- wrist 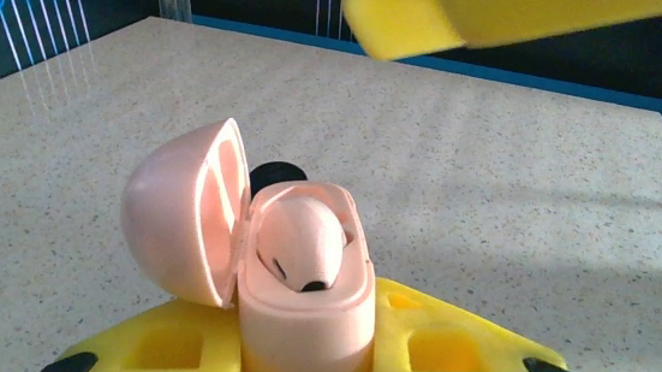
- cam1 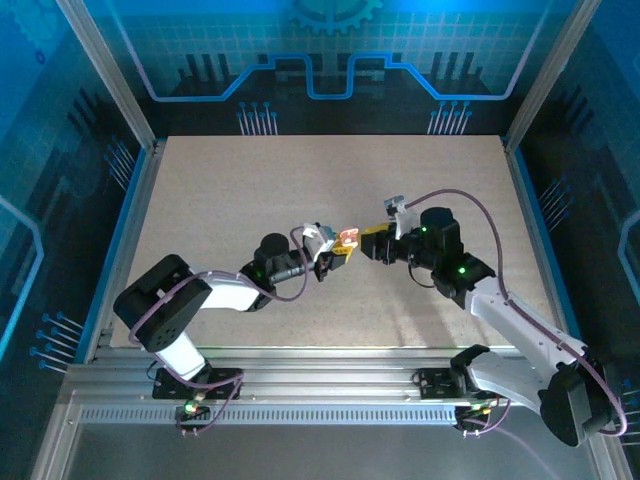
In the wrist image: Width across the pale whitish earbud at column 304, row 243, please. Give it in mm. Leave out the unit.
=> 14
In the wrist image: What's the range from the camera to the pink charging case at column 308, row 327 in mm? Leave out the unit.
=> 60
